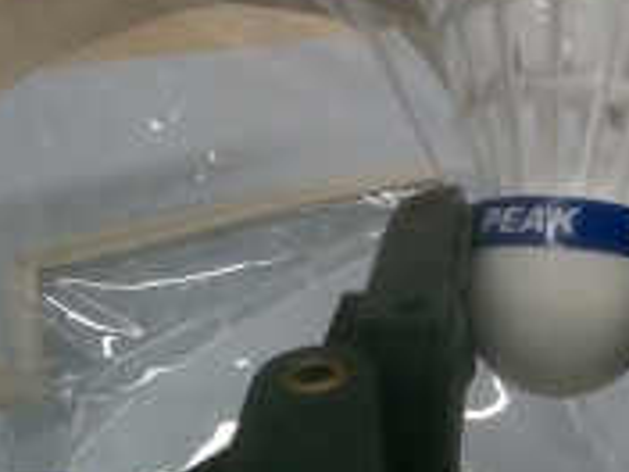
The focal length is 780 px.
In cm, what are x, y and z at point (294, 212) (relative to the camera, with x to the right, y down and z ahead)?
(-0.7, -1.0, 34.6)

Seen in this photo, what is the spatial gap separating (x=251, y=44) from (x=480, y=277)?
12.24 inches

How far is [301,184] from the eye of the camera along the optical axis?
0.353 m

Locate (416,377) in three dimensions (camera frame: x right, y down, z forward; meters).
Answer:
(0.010, 0.014, 0.076)

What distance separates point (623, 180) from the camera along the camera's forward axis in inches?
3.49

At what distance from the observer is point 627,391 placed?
1.047ft

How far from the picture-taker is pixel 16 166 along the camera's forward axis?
35.3cm

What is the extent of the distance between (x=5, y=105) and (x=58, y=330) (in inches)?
4.20

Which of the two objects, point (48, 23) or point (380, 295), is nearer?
point (380, 295)

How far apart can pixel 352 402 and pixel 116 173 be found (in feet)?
0.983

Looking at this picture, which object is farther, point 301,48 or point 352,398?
point 301,48

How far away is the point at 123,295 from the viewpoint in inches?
13.01

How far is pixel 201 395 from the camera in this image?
31.8 cm

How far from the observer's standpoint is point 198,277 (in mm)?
335

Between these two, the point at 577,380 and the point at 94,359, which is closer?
the point at 577,380

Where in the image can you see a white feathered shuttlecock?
(562, 134)

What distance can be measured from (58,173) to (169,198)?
46 mm

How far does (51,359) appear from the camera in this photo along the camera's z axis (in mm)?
320
